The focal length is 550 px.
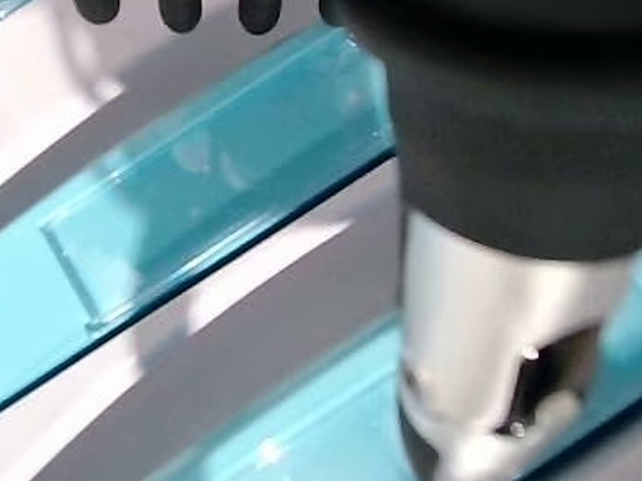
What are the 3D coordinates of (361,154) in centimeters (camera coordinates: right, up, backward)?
(1.2, 2.7, -17.3)

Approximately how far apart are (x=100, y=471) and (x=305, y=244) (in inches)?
3.59

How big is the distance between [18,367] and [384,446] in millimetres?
110

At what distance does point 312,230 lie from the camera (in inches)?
6.67

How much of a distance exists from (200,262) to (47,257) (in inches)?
1.97

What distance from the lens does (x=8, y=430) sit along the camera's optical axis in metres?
0.158

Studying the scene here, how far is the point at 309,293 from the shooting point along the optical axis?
0.167 m

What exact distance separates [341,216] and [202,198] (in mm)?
43

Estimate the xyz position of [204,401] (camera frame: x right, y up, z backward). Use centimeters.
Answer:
(-3.5, -4.8, -16.2)

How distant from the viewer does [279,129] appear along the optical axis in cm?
17.2

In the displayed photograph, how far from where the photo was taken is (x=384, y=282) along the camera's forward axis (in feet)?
0.551

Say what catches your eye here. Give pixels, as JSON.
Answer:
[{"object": "clear blue drawer handle", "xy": [209, 187]}]

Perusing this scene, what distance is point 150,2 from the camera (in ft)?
0.646

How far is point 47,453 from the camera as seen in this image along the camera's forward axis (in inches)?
6.22

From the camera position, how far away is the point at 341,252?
0.554 feet
